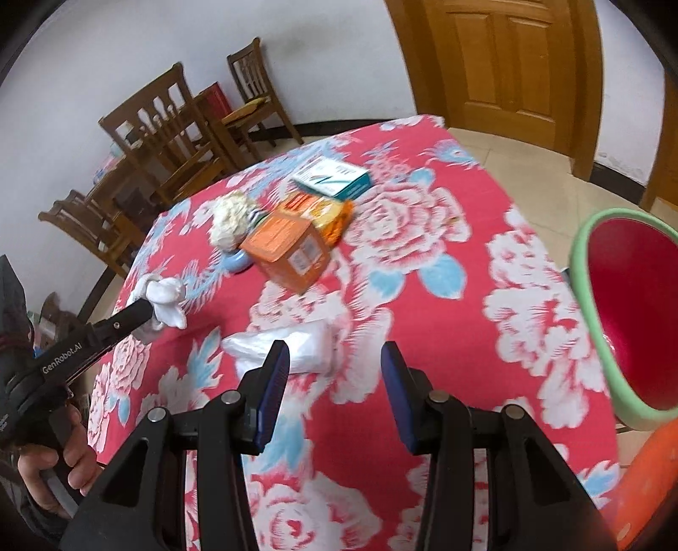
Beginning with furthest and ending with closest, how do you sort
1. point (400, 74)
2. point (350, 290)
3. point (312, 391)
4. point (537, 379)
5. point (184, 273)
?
point (400, 74) > point (184, 273) > point (350, 290) > point (312, 391) > point (537, 379)

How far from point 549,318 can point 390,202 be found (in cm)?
17.3

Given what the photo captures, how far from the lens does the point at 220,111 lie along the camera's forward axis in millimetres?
1750

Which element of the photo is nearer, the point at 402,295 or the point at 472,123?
the point at 402,295

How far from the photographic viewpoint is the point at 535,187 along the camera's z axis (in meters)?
0.848

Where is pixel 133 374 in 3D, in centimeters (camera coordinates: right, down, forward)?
(-24.1, 11.0, 22.4)

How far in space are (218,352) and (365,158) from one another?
0.899 ft

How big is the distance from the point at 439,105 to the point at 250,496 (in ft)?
5.379

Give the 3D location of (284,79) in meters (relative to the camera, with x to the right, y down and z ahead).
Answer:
(-0.358, -1.395, 1.382)

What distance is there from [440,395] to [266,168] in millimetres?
403

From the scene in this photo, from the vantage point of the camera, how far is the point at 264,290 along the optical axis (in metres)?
0.225

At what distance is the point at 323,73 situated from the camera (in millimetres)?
1229

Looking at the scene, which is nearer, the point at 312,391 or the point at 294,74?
the point at 312,391

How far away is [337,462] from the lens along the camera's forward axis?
0.418ft

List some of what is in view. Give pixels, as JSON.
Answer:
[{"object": "clear plastic bag", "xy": [304, 342]}]

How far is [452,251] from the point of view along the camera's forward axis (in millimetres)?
184

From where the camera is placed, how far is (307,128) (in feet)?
5.657

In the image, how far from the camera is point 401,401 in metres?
0.082
